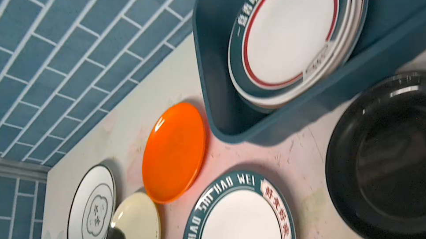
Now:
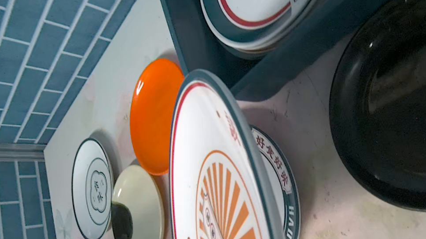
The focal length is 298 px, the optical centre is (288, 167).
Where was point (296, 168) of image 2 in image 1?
[293, 208]
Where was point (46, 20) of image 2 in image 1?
[87, 58]
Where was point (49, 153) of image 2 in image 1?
[52, 175]
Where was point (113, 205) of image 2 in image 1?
[110, 229]
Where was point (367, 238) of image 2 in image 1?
out of view
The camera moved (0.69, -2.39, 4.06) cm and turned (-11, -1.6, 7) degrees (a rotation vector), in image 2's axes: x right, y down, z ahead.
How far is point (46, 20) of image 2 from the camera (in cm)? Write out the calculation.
In image 1: (87, 58)
Lens distortion: small, but non-square pixels can throw off triangulation
Depth by eye ≈ 49.4 cm
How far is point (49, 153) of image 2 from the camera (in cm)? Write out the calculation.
In image 1: (52, 175)
Lens distortion: small
Corrected for the turn = (52, 175) rotated by (11, 1.6, -7) degrees = (64, 146)
Disparity in x = 64 - 49 = 15 px
Pixels from centre = 64 - 288 = -224 px
Depth = (focal length × move right - pixels from centre × move ahead) / disparity = (298 × 0.69 - (-224) × 4.06) / 15 = (205.62 - (-909.44)) / 15 = 1115.06 / 15 = 74.3 cm
